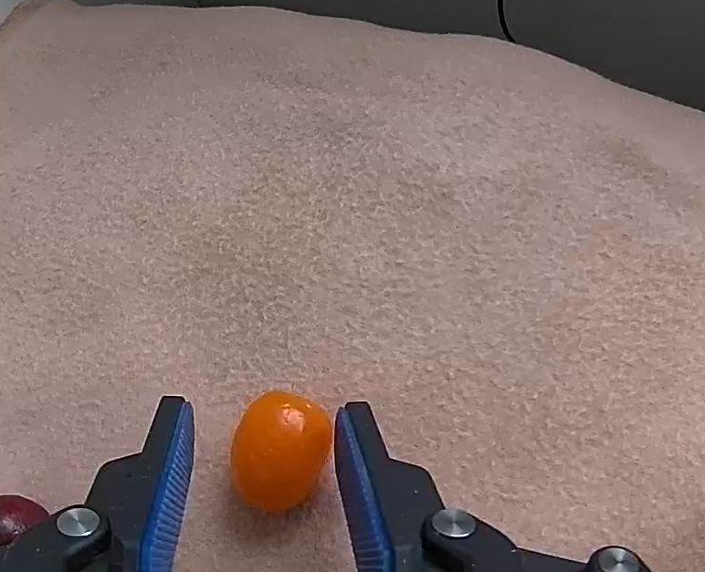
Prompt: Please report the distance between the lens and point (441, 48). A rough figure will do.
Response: 0.19 m

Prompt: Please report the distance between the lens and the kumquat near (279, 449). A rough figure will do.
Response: 0.12 m

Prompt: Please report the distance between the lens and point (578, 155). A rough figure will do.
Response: 0.17 m

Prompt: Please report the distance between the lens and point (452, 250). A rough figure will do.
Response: 0.16 m

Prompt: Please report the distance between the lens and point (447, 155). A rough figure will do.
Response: 0.17 m

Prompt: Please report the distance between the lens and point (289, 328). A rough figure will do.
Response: 0.16 m

